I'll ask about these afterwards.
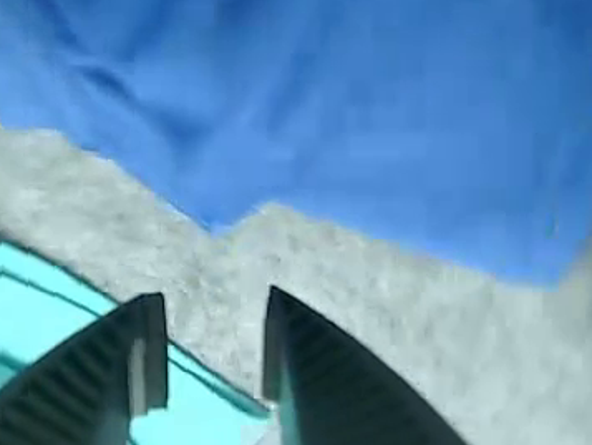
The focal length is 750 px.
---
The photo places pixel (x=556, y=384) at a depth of 234 mm.
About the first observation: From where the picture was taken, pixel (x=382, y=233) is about 215 mm away.
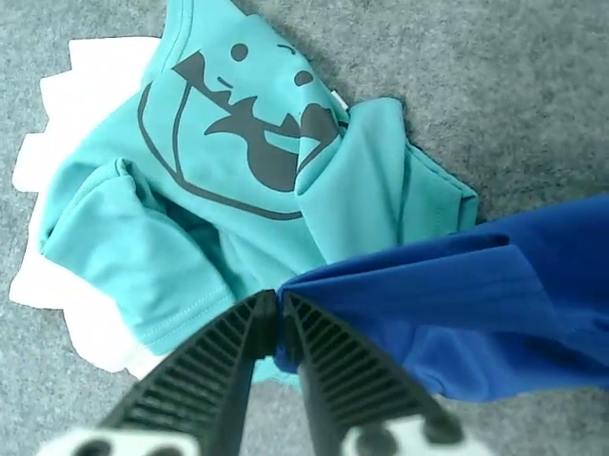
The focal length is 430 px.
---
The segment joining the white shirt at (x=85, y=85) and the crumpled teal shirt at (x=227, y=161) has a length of 125 mm.
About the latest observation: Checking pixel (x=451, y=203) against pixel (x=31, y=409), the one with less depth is pixel (x=451, y=203).
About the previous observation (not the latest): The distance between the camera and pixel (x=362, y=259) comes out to 223 mm.
